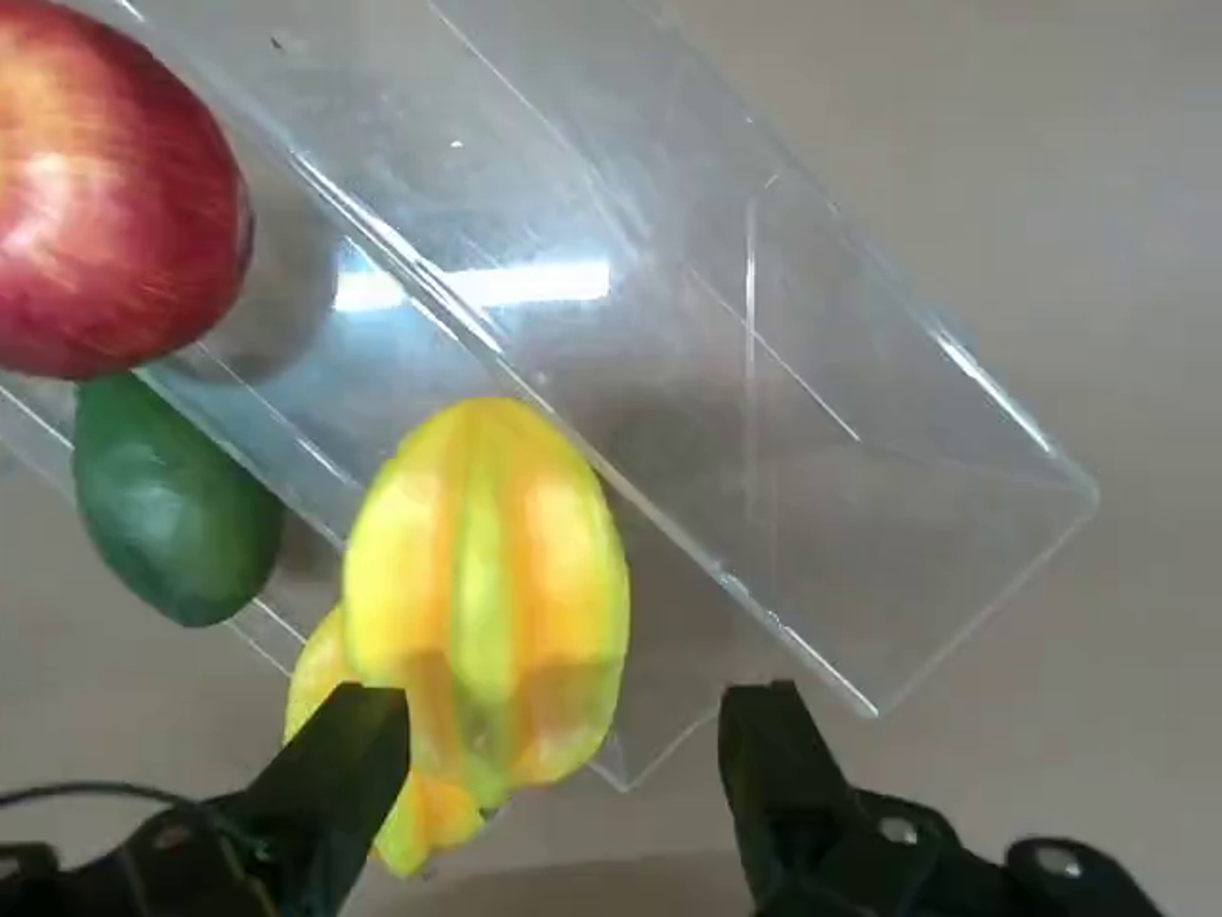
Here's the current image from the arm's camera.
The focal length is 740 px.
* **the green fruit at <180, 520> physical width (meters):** 0.05
